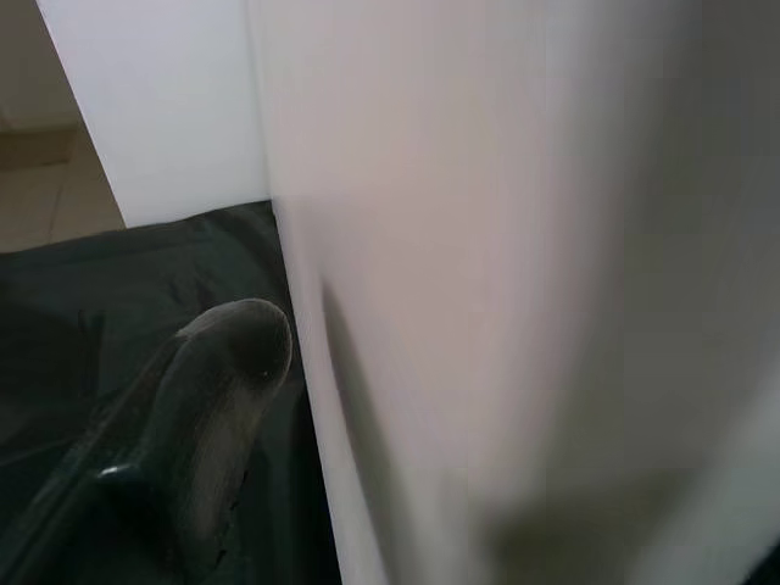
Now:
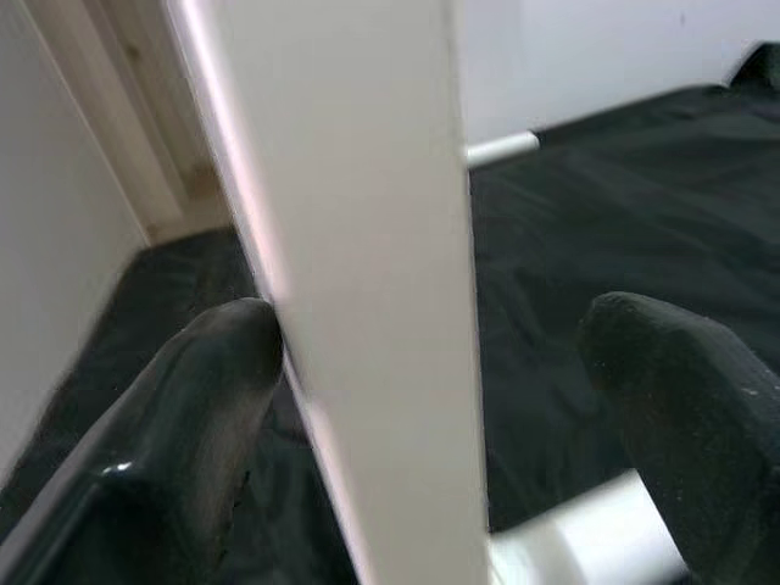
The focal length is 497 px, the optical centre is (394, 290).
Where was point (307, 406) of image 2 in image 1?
moved
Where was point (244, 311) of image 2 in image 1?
on the gripper
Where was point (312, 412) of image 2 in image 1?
moved
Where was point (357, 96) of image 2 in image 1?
moved
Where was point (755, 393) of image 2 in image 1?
on the gripper
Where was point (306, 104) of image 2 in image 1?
moved
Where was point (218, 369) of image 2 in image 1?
on the gripper
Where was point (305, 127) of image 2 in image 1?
moved
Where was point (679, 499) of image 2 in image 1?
on the gripper
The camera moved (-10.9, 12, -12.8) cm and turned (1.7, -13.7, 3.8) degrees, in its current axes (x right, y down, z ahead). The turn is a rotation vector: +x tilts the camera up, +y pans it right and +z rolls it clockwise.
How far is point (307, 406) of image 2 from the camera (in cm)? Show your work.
In image 1: it moved, so can't triangulate
Estimated depth ≈ 9.4 cm
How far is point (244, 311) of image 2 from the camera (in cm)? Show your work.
In image 1: it moves with the camera, so can't triangulate
Estimated depth ≈ 8.4 cm
